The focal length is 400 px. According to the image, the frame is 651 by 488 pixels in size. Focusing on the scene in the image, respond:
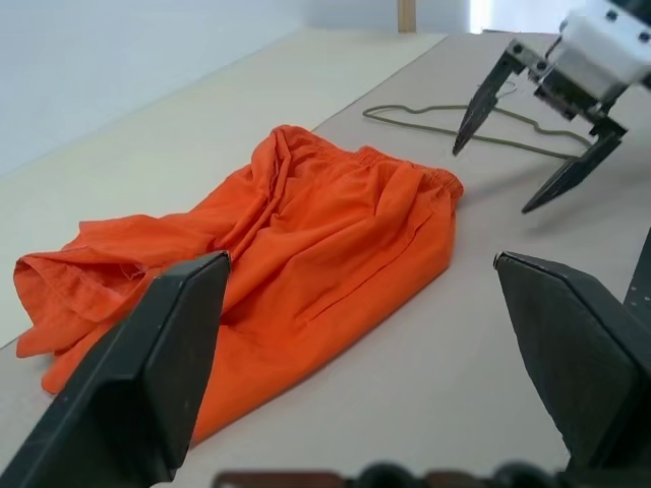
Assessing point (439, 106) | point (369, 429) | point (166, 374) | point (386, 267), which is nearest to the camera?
point (166, 374)

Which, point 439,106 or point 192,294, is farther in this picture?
point 439,106

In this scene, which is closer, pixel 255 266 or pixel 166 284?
pixel 166 284

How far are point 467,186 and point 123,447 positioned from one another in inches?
14.69

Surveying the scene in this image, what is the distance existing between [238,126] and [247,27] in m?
0.377

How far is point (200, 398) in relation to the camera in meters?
0.082

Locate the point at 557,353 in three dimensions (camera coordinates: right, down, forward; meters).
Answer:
(0.046, 0.022, 0.077)

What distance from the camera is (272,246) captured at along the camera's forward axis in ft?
1.018

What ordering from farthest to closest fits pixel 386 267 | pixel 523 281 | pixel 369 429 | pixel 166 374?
1. pixel 386 267
2. pixel 369 429
3. pixel 523 281
4. pixel 166 374

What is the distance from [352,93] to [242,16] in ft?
1.252

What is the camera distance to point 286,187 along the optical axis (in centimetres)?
41.0

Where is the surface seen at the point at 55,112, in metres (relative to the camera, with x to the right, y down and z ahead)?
(-0.424, -0.206, 0.626)

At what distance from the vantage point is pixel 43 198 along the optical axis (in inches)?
20.56

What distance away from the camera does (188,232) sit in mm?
307

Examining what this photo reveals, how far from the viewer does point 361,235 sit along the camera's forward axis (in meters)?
0.300

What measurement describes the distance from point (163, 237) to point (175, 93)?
57.0 centimetres

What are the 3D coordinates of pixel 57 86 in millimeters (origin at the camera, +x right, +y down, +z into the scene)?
(-414, -243, 616)

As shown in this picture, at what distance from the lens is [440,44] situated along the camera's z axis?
0.723 m

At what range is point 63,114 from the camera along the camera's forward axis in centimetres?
63.5

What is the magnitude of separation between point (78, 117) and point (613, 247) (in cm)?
74.7

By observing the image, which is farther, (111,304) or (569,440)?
(111,304)

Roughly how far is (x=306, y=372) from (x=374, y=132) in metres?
0.338

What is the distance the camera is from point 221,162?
1.659 ft
